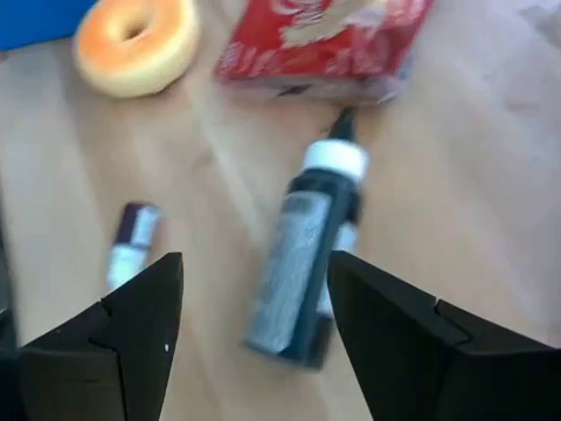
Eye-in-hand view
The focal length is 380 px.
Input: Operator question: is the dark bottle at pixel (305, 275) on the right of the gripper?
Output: Yes.
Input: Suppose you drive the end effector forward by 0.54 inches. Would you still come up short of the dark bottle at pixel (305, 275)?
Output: Yes.
